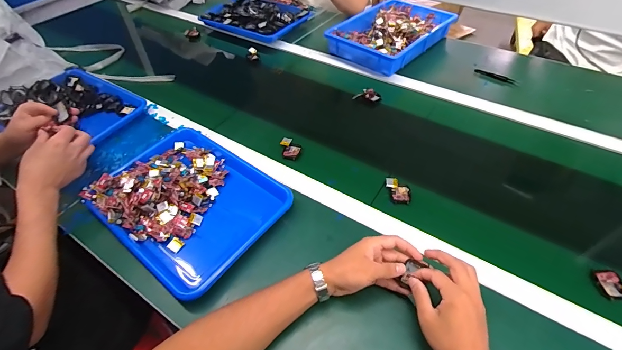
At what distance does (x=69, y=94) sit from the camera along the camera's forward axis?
78.4 cm

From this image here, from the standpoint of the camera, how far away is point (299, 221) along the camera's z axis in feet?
1.841

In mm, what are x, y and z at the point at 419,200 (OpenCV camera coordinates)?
(199, 46, 593)

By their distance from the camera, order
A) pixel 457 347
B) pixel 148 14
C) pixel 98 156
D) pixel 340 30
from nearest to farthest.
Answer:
pixel 457 347
pixel 98 156
pixel 340 30
pixel 148 14

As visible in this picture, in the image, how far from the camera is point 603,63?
38.64 inches

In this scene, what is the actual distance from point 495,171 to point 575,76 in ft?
1.359

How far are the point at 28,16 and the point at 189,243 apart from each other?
155.9cm

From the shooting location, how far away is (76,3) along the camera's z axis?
63.11 inches

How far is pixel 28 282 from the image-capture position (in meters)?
0.481

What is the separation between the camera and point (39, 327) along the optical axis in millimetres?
492

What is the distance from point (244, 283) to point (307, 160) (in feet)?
0.887

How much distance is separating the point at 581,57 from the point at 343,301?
108.0 centimetres

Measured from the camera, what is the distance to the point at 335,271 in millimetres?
452

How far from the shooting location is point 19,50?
0.808 metres

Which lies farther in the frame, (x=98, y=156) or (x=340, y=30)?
(x=340, y=30)

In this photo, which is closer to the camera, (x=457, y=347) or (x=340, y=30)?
(x=457, y=347)

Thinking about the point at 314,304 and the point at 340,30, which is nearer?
the point at 314,304

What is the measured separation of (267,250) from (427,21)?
874mm

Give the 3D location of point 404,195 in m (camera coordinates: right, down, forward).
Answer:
(0.172, 0.039, 0.594)

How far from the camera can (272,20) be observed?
1009mm

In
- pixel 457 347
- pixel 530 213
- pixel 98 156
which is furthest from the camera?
pixel 530 213

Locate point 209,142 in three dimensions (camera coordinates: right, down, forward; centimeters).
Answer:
(-22.7, -7.3, 72.1)

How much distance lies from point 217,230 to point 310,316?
0.721 ft
